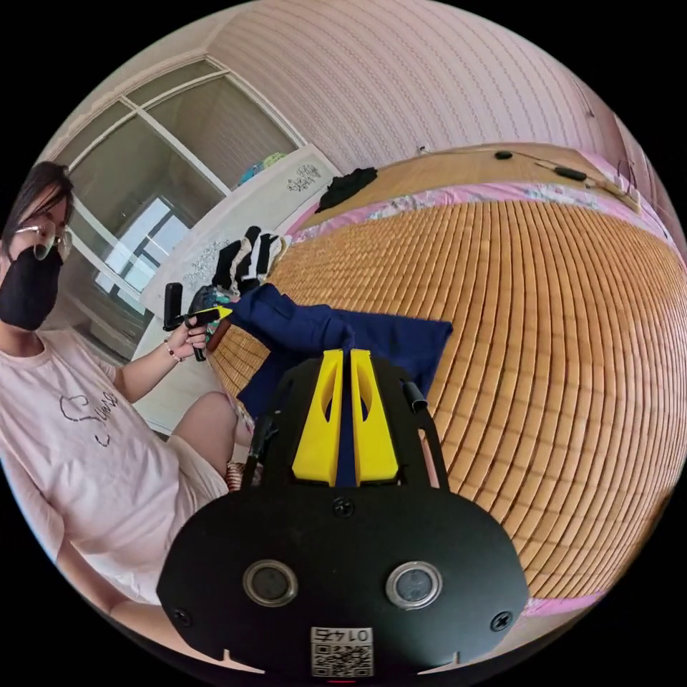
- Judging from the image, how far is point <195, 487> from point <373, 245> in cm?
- Around 82.8 centimeters
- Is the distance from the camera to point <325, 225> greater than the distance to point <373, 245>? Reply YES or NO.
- YES
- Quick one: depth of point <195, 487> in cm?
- Around 32.3 centimeters
